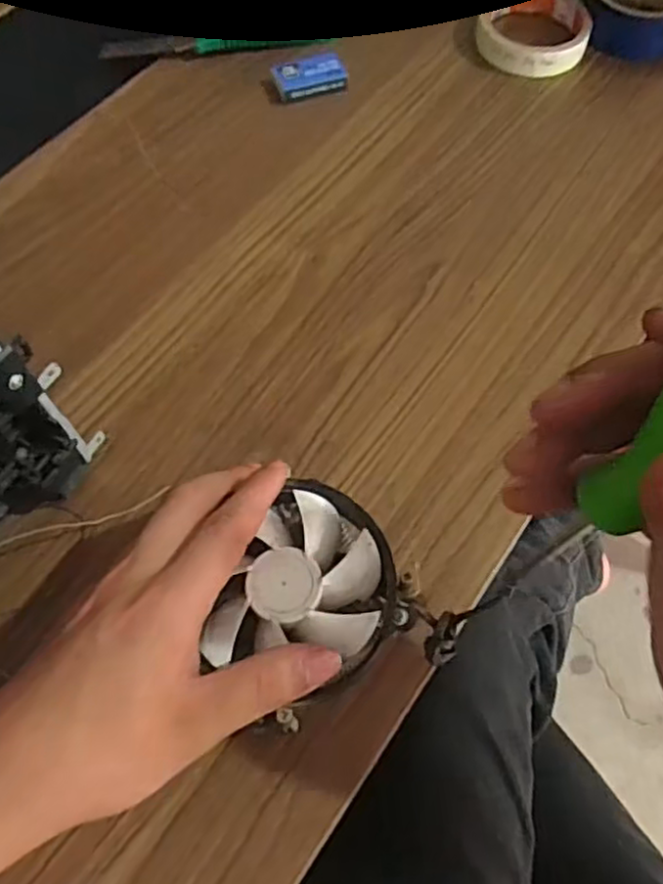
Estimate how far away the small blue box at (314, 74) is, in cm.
52.5
